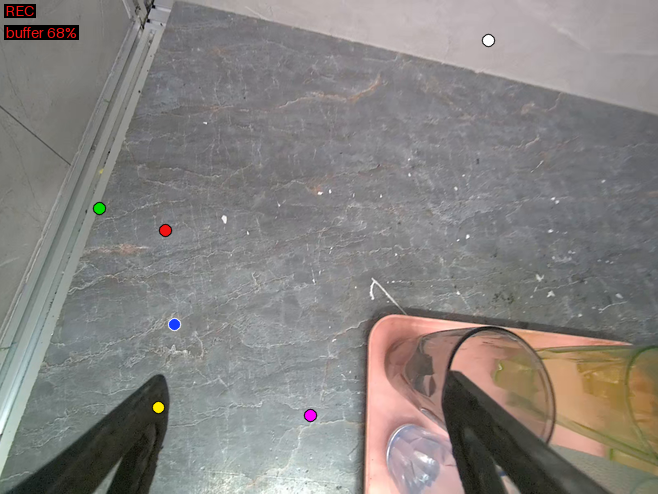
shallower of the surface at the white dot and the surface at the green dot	surface at the green dot
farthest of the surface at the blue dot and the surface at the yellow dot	surface at the blue dot
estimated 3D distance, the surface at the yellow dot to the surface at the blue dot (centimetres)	25
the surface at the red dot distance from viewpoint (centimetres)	32
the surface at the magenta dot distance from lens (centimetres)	31
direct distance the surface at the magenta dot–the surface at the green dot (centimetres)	33
